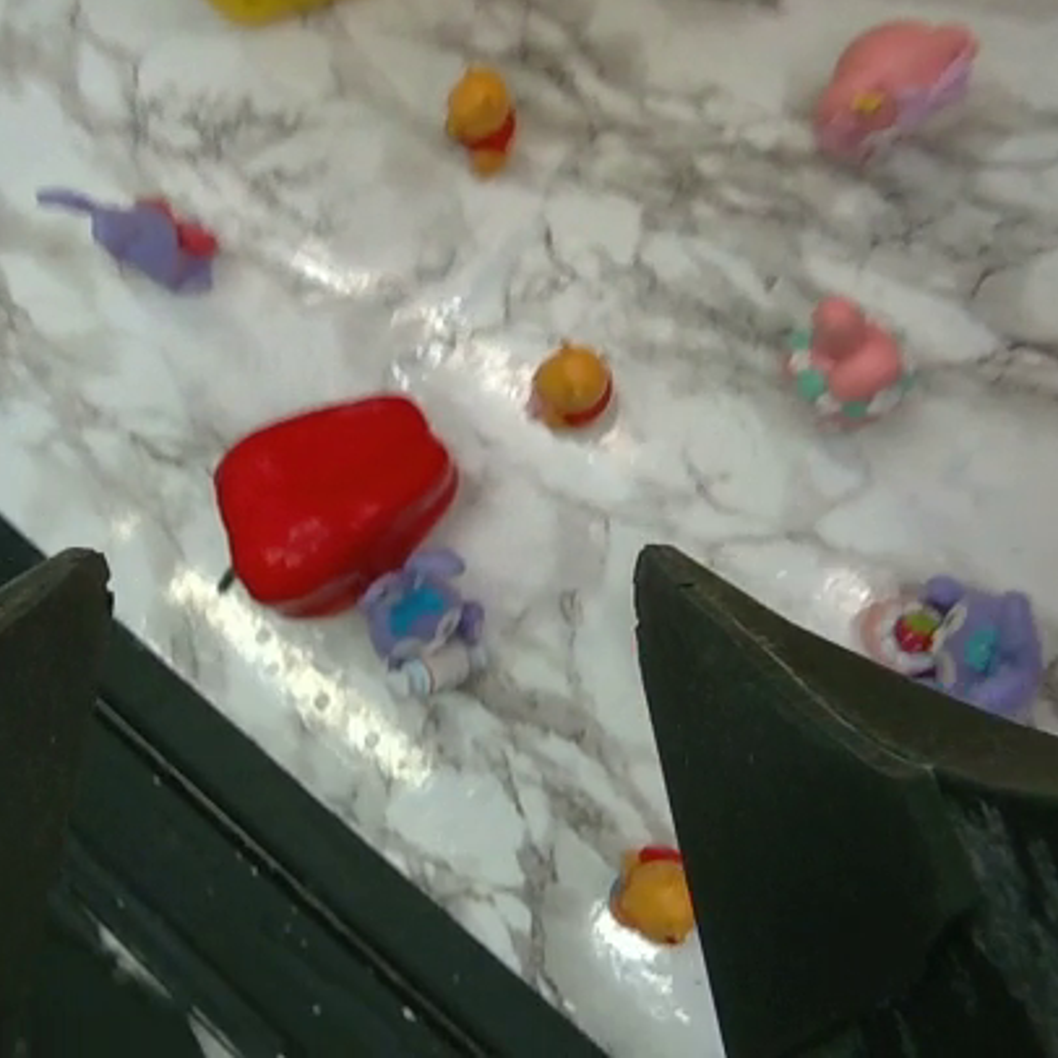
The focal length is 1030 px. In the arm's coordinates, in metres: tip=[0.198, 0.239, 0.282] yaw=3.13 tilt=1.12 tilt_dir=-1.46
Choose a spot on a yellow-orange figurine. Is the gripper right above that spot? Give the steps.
Yellow-orange figurine: at (480, 105)
Going straight down, the gripper lands at: (558, 643)
Offset right in the image ≈ -0.016 m
Offset up in the image ≈ 0.206 m
Image right, in the arm's axes = (cos(yaw), sin(yaw)) = (cos(3.13), sin(3.13)) = (-1.000, 0.012)
Image up, in the arm's axes = (-sin(yaw), cos(yaw)) = (-0.012, -1.000)
Move = offset right × image right + offset up × image up = -0.016 × (-1.000, 0.012) + 0.206 × (-0.012, -1.000) = (0.014, -0.206) m
New position = tip + move = (0.198, 0.239) + (0.014, -0.206) = (0.212, 0.033) m
Length of the move = √(0.014² + (-0.206)²) = 0.206 m
Lined up (within 0.02 m)? 0.206 ≥ 0.02, so no
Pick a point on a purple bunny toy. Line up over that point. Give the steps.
Purple bunny toy: at (420, 621)
Going straight down, the gripper lands at: (558, 643)
Offset right in the image ≈ -0.043 m
Offset up in the image ≈ 0.006 m
Image right, in the arm's axes = (cos(yaw), sin(yaw)) = (cos(3.13), sin(3.13)) = (-1.000, 0.012)
Image up, in the arm's axes = (-sin(yaw), cos(yaw)) = (-0.012, -1.000)
Move = offset right × image right + offset up × image up = -0.043 × (-1.000, 0.012) + 0.006 × (-0.012, -1.000) = (0.043, -0.007) m
New position = tip + move = (0.198, 0.239) + (0.043, -0.007) = (0.241, 0.232) m
Length of the move = √(0.043² + (-0.007)²) = 0.044 m
Already lined up (within 0.02 m)? 0.044 ≥ 0.02, so no
